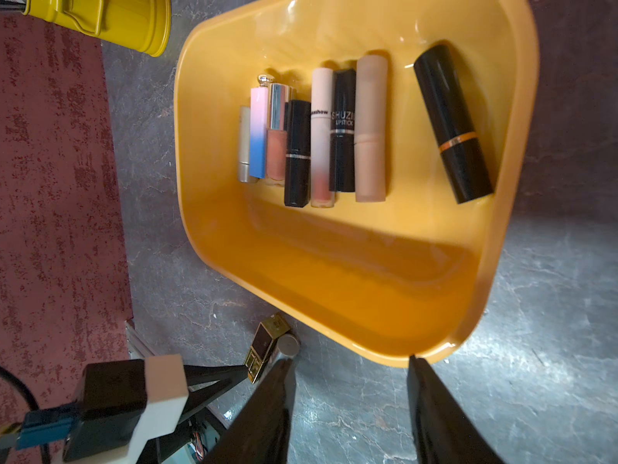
Is my end effector aligned on the lipstick at (459, 149) inside 5 centimetres?
(A) No
(B) Yes

(A) No

